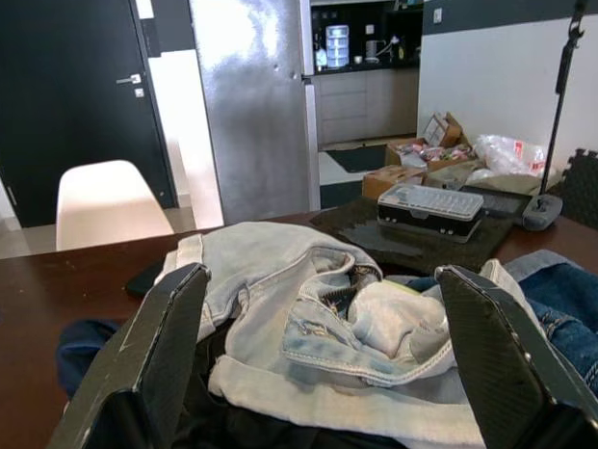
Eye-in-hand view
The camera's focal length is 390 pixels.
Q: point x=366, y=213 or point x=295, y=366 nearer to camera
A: Point x=295, y=366 is nearer the lens.
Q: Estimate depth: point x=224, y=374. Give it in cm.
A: It's 23.2 centimetres away.
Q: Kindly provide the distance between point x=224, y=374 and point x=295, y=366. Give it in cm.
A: Estimated: 4.1 centimetres.
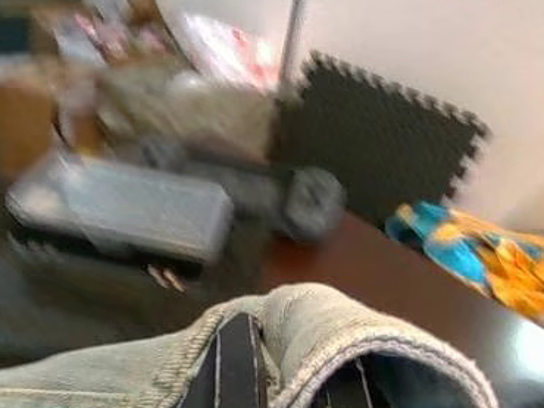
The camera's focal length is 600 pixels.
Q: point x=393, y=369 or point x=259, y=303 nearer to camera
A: Point x=393, y=369 is nearer the lens.
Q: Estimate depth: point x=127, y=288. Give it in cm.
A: It's 42.4 centimetres away.
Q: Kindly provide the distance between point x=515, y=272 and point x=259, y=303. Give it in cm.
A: Estimated: 76.6 centimetres.
